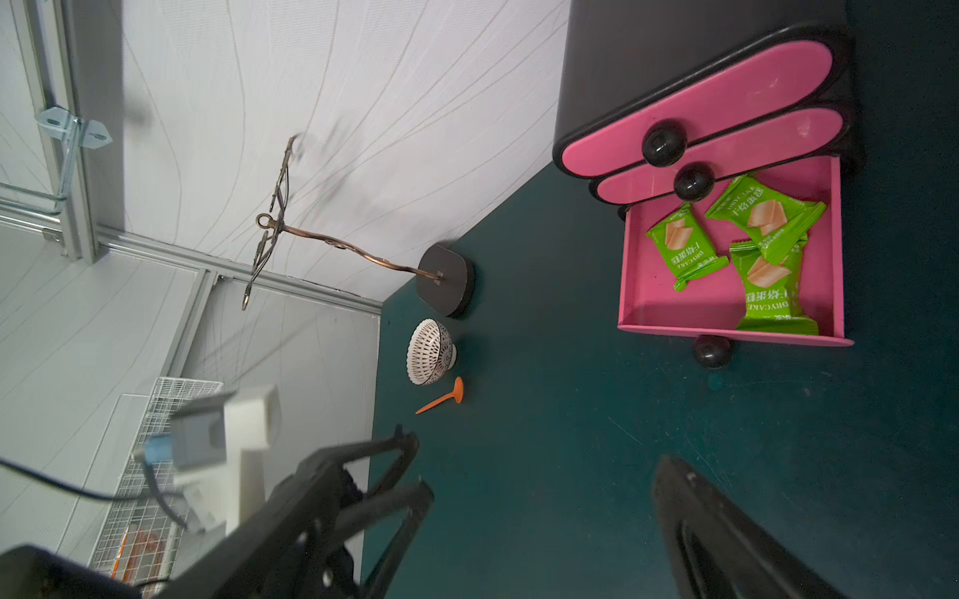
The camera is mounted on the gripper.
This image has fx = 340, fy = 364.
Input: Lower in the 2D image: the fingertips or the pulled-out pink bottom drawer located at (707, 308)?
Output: The fingertips
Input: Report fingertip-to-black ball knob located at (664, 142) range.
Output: About 24.9 cm
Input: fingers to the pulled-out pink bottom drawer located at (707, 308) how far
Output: About 32.7 cm
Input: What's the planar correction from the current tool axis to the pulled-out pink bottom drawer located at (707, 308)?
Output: 21.7 cm right; 7.6 cm down
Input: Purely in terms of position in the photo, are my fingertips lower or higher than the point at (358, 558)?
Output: Higher
